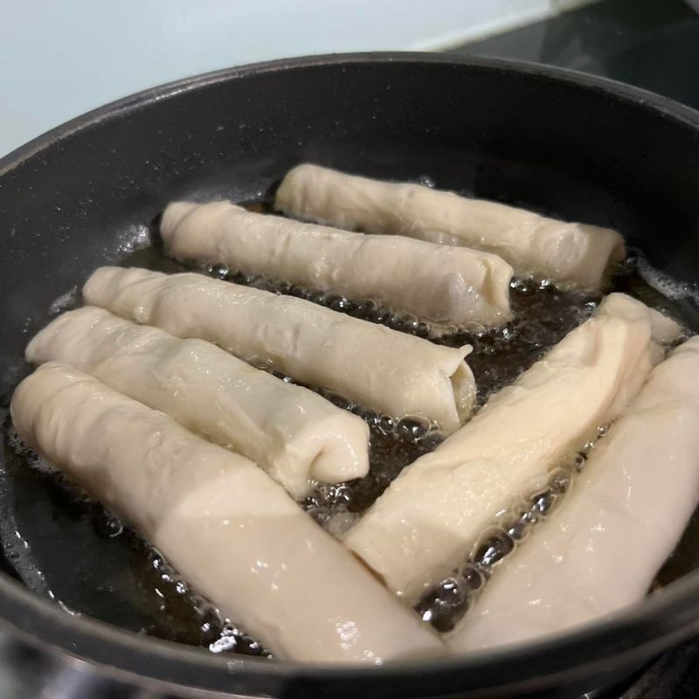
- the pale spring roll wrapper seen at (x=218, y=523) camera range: 0.255 meters
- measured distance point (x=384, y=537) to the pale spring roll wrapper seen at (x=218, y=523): 0.038 meters
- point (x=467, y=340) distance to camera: 0.318 meters
